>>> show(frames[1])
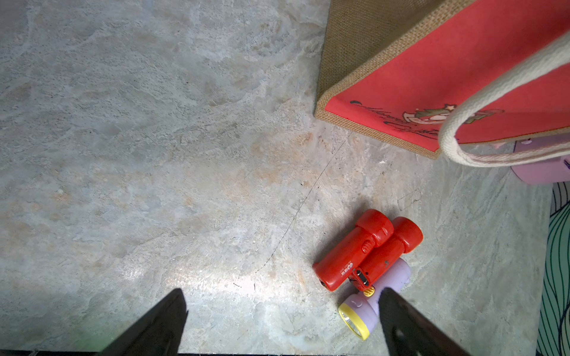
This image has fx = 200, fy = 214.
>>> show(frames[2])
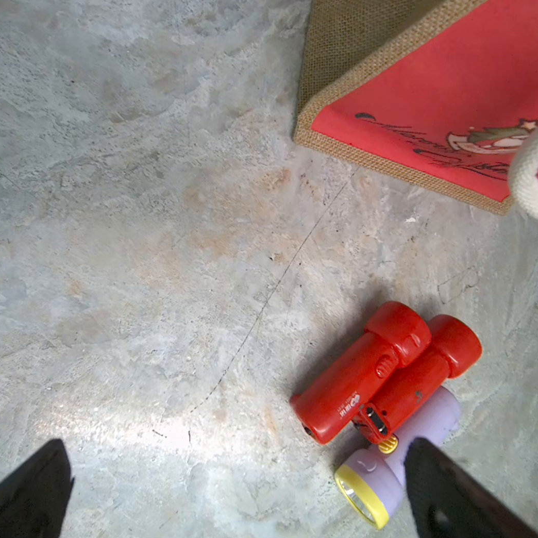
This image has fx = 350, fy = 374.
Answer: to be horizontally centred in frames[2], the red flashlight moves left.
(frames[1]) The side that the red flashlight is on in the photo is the right.
